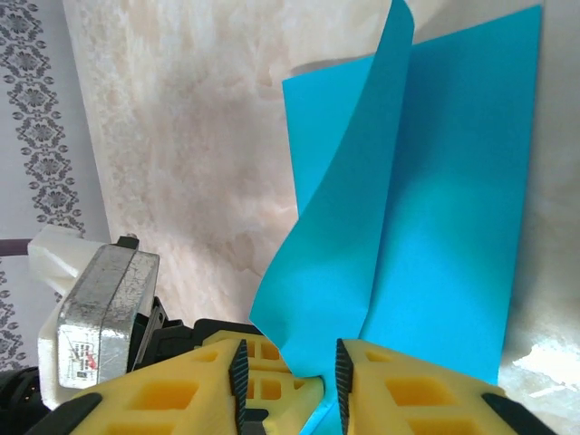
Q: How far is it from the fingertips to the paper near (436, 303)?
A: approximately 0.057 m
